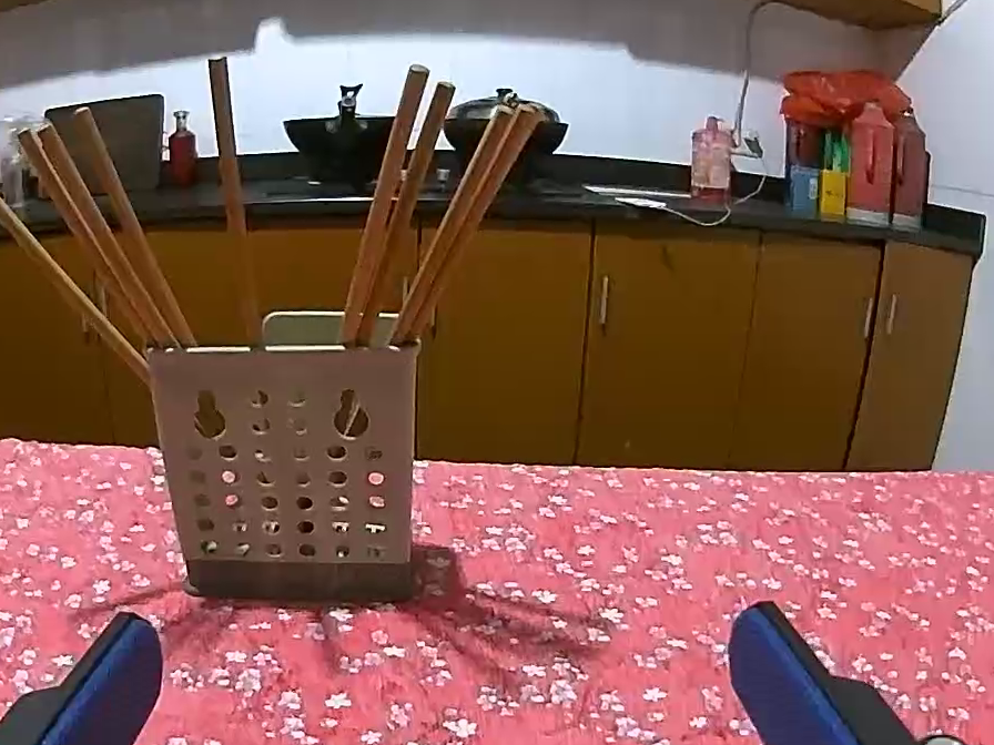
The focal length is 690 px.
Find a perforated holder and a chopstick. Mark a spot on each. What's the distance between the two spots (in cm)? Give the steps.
Perforated holder: at (291, 450), depth: about 32.3 cm
Chopstick: at (371, 245), depth: about 27.0 cm
Offset across the image: about 9.6 cm
Depth offset = 32.3 - 27.0 = 5.3 cm
Total distance = sqrt(offset across the image^2 + depth offset^2) = sqrt(9.6^2 + 5.3^2) = 11.0 cm
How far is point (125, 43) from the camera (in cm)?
168.9
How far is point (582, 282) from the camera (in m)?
1.462
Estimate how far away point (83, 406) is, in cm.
151.2
